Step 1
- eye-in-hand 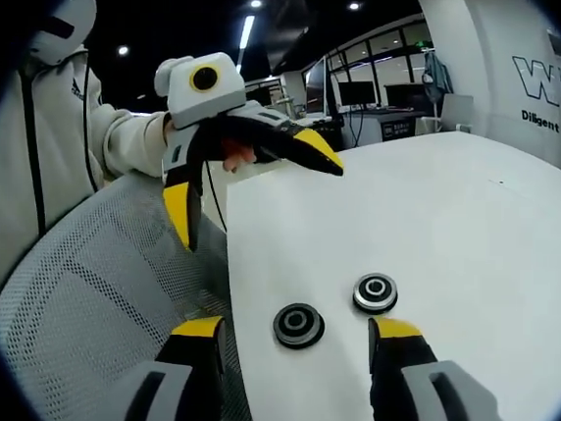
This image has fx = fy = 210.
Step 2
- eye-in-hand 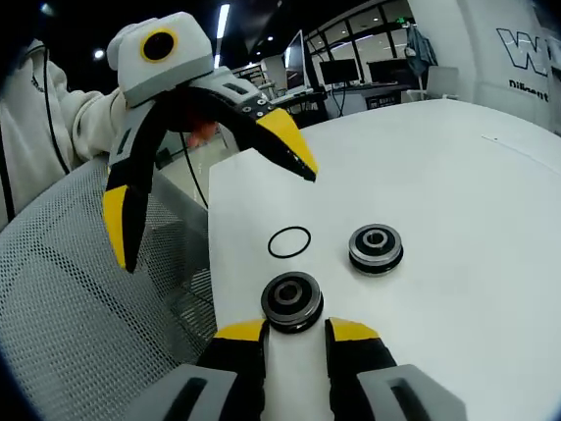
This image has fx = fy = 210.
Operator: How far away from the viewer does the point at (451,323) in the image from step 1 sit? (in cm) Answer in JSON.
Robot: {"answer_cm": 11.6}
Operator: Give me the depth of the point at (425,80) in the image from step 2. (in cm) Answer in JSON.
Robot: {"answer_cm": 150.4}
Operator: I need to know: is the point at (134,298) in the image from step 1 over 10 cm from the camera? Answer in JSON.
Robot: {"answer": true}
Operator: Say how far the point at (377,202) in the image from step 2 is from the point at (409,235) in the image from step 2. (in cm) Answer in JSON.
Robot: {"answer_cm": 6.1}
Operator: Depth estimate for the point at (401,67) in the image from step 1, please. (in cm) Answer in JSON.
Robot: {"answer_cm": 238.9}
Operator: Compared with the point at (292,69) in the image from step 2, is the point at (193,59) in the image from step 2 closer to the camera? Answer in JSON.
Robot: {"answer": true}
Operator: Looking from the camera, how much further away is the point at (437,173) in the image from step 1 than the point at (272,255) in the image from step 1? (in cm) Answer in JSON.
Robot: {"answer_cm": 9.4}
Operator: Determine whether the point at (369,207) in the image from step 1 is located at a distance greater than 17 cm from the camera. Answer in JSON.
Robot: {"answer": true}
